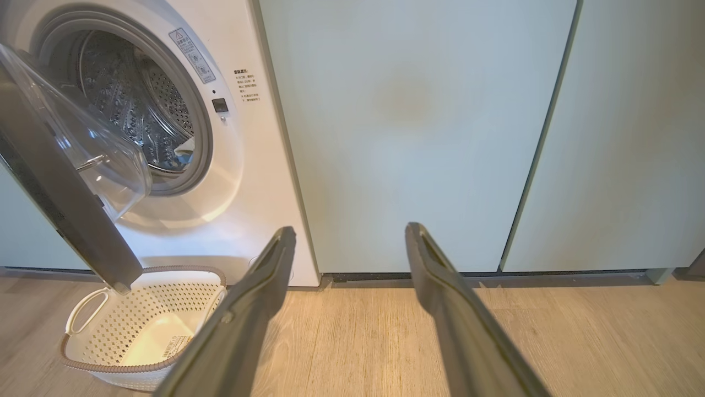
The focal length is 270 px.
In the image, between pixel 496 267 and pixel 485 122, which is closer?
pixel 485 122

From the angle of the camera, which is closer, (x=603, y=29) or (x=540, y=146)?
(x=603, y=29)

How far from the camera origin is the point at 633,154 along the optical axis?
0.421m

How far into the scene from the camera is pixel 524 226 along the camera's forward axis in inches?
20.69

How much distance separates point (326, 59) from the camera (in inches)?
14.89

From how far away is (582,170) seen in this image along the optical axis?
44.7 cm

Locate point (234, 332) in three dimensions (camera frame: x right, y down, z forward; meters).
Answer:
(-0.027, 0.032, 0.063)

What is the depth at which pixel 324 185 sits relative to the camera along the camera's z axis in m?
0.501

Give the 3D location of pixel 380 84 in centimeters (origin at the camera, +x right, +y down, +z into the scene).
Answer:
(4.7, -16.7, 39.3)

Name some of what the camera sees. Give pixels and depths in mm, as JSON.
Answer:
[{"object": "cabinet panel", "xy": [419, 137], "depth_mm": 436}]

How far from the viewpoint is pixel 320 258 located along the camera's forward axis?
2.027 ft

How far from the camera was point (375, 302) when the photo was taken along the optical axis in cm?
66.1

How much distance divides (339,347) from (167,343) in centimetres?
40.5

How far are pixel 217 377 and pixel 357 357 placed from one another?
58.5cm

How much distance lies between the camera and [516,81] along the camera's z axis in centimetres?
37.7

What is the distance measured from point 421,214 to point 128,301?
702mm

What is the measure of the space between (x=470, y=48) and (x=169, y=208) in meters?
0.647
